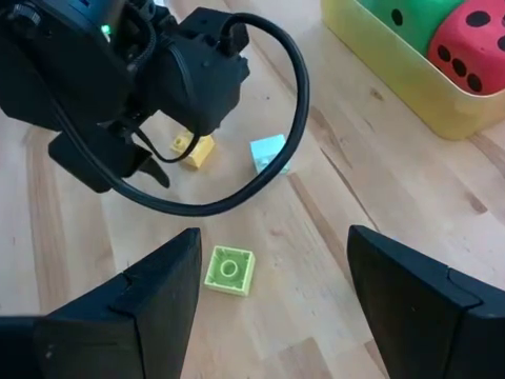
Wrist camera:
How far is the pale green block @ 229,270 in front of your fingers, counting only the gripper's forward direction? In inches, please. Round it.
about 5 in
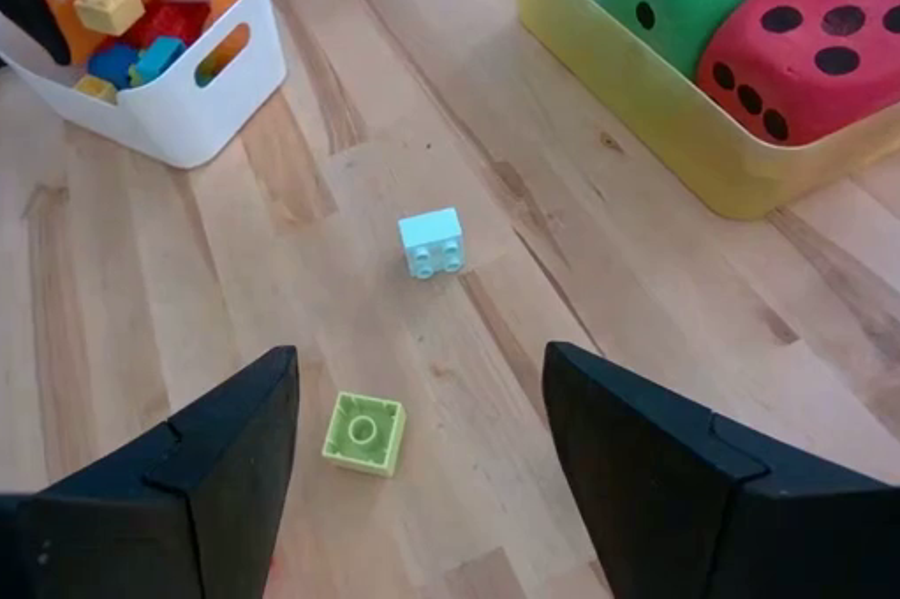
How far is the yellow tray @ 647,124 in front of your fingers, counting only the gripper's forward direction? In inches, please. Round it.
about 10 in
